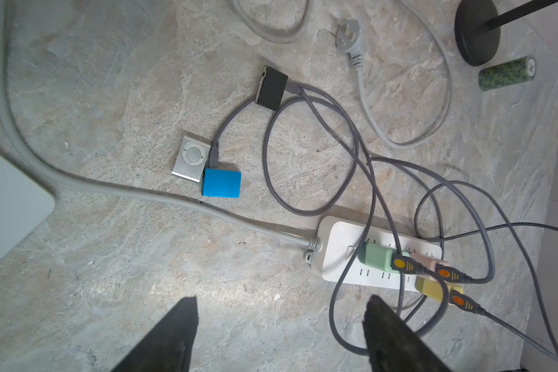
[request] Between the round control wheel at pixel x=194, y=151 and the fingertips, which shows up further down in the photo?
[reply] The fingertips
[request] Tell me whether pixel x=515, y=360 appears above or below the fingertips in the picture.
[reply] Below
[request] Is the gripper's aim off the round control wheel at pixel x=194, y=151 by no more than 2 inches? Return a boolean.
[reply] False
